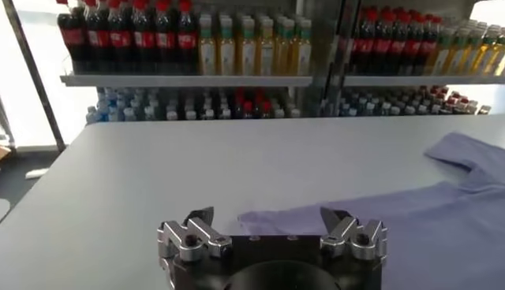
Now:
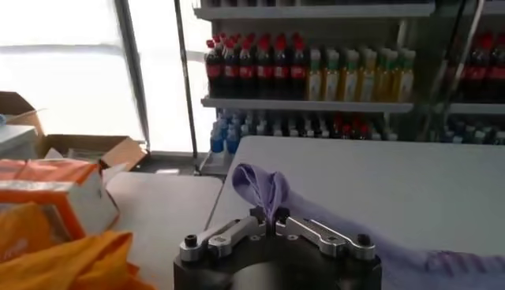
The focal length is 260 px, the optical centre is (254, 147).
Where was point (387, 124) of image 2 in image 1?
[291, 100]
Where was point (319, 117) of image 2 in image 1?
[221, 94]
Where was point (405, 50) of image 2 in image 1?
[301, 18]
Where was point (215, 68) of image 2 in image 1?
[74, 34]
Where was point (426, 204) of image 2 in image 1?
[316, 198]
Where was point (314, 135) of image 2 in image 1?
[214, 115]
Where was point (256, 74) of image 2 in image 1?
[134, 42]
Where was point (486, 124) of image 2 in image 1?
[374, 96]
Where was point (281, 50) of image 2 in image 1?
[163, 13]
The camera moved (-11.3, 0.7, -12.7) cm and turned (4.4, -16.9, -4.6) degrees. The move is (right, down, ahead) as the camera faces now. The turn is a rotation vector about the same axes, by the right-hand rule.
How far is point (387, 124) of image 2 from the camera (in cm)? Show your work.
Match in image 1: (291, 100)
Lens distortion: small
Without the rotation = (291, 100) rotated by (-4.4, 16.9, 4.6) degrees = (378, 124)
Disparity in x = 378 - 387 = -9 px, too small to triangulate
Depth by eye ≈ 122.9 cm
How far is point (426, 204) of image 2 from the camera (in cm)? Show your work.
Match in image 1: (316, 198)
Lens distortion: small
Without the rotation = (316, 198) rotated by (-4.4, 16.9, 4.6) degrees = (402, 236)
Disparity in y = 236 - 204 = 32 px
Pixels from centre = 236 - 147 = 89 px
Depth = (focal length · move down - pixels from centre · move ahead) / disparity = (260 · 0.7 - 89 · (-12.7)) / 32 = (182 - (-1130.3)) / 32 = 1312.3 / 32 = 41.0 cm
